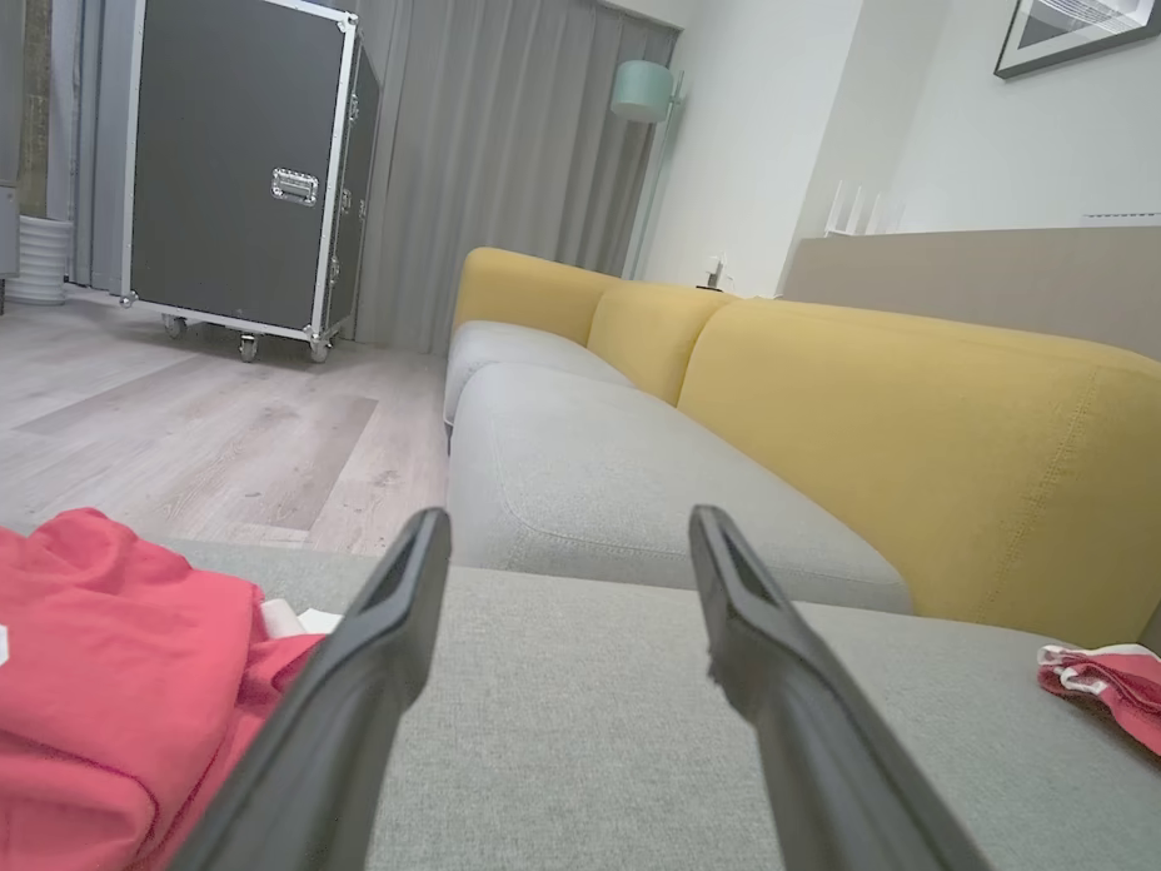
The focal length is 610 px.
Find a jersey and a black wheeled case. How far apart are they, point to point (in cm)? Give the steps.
Jersey: at (15, 676), depth: about 18.0 cm
Black wheeled case: at (240, 175), depth: about 216.6 cm
Gap across the image: about 153.1 cm
Depth gap = 216.6 - 18.0 = 198.6 cm
Straight-line distance = sqrt(gap across the image^2 + depth gap^2) = sqrt(153.1^2 + 198.6^2) = 250.8 cm
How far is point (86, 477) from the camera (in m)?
1.21
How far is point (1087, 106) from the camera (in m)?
1.27
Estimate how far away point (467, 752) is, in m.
0.27
